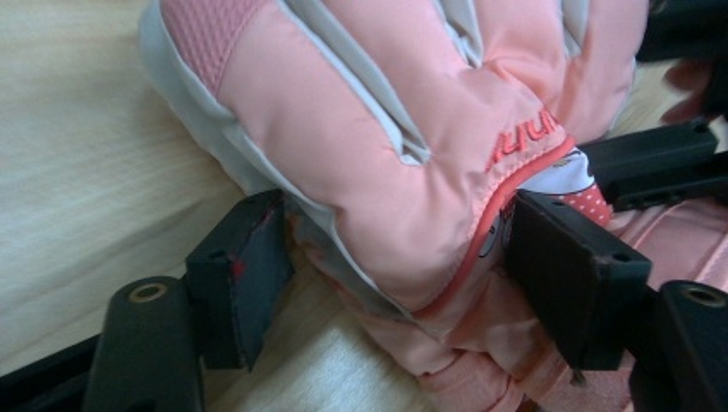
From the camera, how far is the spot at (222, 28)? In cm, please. Roughly 8.2 centimeters from the viewpoint.
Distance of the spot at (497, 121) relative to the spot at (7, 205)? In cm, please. My estimate is 11.8 centimeters.
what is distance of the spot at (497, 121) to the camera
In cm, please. 9.3 centimeters or so.
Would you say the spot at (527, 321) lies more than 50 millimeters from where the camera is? Yep
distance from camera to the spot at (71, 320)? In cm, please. 8.6 centimeters.
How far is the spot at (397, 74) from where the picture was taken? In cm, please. The depth is 8.7 centimeters.
